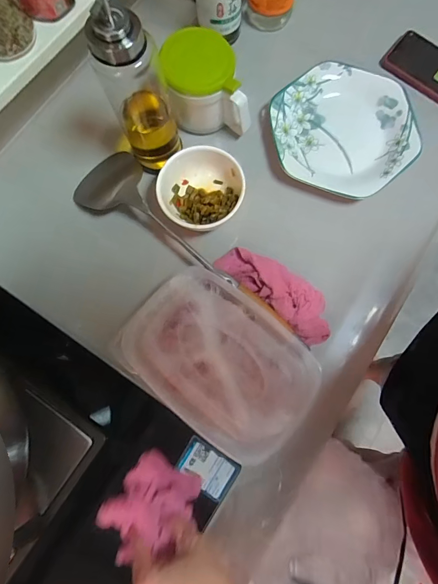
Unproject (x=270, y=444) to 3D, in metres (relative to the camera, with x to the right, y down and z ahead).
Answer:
(0.057, 0.166, 0.407)

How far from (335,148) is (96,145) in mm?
356

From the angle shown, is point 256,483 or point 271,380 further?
point 256,483

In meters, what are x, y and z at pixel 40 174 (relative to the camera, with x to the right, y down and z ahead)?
(-0.258, -0.170, 0.540)

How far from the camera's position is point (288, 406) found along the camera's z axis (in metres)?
0.411

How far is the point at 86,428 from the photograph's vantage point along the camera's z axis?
45.7 centimetres

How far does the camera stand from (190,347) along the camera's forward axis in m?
0.417

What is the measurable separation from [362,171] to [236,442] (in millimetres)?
393

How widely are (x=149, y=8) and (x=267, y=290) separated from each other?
50.7 cm

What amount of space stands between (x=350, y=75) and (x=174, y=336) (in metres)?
0.459

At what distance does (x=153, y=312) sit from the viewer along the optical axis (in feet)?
1.453

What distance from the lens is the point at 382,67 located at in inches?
21.51

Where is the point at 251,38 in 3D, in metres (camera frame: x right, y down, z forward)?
(0.055, -0.420, 0.588)

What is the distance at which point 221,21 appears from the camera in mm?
521

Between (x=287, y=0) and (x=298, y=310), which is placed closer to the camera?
(x=298, y=310)

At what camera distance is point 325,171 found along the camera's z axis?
19.75 inches

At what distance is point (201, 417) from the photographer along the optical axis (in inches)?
16.42

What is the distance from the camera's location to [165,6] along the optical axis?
58.8cm

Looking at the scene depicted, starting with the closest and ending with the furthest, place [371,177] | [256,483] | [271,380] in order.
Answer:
[271,380] < [256,483] < [371,177]

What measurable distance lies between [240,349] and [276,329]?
0.190 ft

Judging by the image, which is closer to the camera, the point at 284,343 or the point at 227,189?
the point at 284,343

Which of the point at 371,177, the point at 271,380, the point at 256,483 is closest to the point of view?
the point at 271,380

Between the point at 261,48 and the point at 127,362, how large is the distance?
0.551 meters
